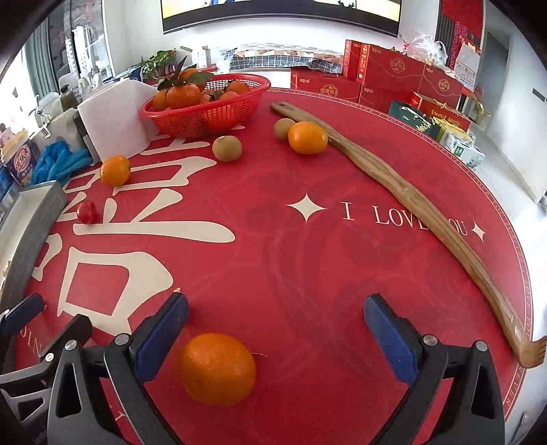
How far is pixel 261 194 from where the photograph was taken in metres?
0.164

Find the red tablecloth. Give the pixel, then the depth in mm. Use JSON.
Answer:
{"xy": [307, 260], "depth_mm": 130}

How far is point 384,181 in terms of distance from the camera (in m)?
0.169

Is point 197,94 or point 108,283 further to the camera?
point 197,94

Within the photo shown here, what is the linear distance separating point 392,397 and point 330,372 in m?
0.044

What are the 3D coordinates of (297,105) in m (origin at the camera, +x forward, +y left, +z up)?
(0.282, -0.034, 0.198)

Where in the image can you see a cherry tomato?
[87, 212]

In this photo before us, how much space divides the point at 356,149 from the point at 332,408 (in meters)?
0.218

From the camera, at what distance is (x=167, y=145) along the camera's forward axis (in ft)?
0.713

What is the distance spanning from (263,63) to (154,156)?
134.9cm

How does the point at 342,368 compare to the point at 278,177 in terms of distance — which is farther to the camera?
the point at 278,177

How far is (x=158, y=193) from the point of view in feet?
0.548

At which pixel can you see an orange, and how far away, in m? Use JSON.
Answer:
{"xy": [218, 369], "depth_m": 0.069}

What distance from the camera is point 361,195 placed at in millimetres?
166

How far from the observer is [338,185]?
0.565ft

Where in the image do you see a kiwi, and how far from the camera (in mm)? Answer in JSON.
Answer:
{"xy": [227, 147], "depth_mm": 174}

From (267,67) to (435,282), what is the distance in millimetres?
1502

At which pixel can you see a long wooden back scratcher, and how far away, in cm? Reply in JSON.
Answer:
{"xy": [410, 199], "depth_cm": 15.4}

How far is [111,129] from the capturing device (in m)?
0.169

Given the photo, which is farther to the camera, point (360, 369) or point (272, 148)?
point (272, 148)

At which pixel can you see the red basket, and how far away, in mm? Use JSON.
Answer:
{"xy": [205, 113], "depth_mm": 180}

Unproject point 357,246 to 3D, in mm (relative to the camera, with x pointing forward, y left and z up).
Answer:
(136, -56, -8)

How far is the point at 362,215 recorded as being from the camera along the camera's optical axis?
153 millimetres
